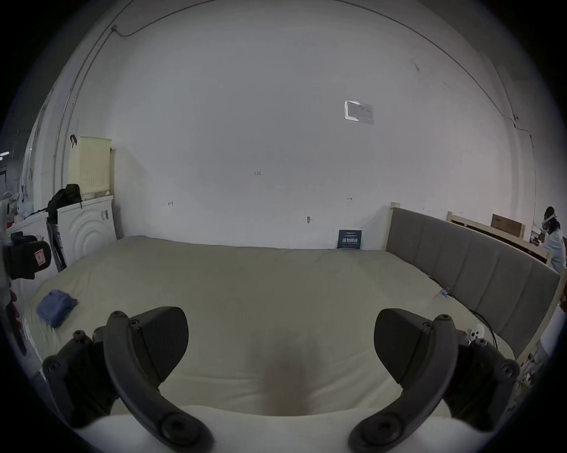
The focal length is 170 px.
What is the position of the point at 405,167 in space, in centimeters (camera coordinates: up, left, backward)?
(45.1, -93.2, -101.1)

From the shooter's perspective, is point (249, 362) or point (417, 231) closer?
point (249, 362)

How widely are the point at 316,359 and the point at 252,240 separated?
0.86 metres

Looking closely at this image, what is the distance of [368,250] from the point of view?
1050mm

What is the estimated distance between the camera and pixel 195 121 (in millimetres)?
885

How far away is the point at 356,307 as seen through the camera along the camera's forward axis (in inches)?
19.53

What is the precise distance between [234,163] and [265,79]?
25.12 inches

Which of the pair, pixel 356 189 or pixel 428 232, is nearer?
pixel 428 232

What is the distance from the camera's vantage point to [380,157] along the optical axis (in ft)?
3.25

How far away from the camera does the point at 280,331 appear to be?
408mm

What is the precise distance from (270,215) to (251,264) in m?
0.38

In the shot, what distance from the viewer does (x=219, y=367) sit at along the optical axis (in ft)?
0.89

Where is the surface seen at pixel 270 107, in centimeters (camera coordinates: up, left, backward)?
(76.5, 8.6, -89.4)

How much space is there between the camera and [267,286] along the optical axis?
0.62m

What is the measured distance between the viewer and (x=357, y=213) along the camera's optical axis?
1082mm

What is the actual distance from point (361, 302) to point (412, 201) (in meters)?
1.04

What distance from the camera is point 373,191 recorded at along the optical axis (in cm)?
104.9

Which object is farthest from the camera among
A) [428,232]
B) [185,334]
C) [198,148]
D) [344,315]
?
[198,148]

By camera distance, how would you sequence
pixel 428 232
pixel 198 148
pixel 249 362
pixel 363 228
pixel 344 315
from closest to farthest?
1. pixel 249 362
2. pixel 344 315
3. pixel 428 232
4. pixel 198 148
5. pixel 363 228

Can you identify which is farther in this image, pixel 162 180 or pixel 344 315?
pixel 162 180

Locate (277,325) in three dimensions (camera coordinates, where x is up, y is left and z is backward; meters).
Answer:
(-0.283, 0.019, -0.428)

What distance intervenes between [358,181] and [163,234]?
1465 millimetres

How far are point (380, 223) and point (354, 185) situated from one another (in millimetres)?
356
